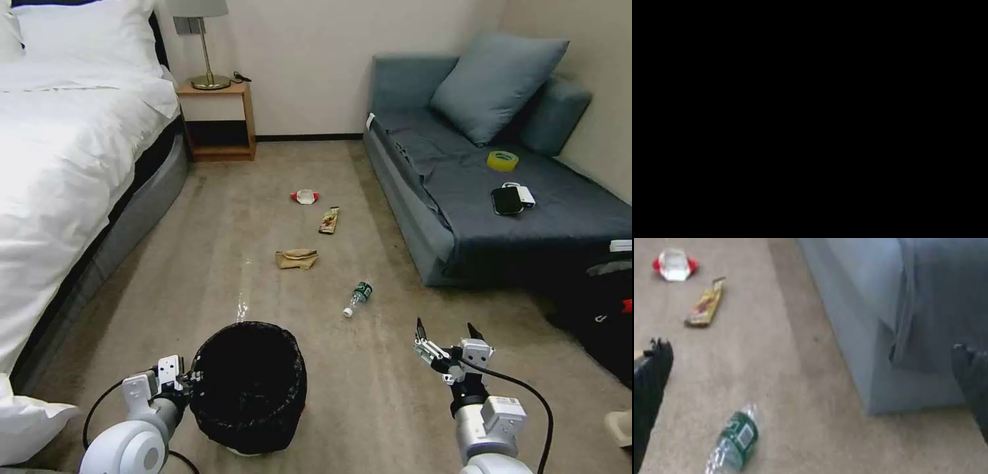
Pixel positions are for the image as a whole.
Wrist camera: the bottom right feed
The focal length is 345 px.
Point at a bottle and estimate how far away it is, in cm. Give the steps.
Position in the image: (726, 457)
Edges: (712, 452), (743, 469)
Apparent span = sqrt((743 - 712)^2 + (469 - 452)^2) = 35 px
Physical span ≈ 6.3 cm
Depth = focal length * physical span / apparent span = 345 * 6.3 / 35 = 62.1 cm
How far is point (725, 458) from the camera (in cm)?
60.4
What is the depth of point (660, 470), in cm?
64.2
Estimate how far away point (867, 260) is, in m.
0.598
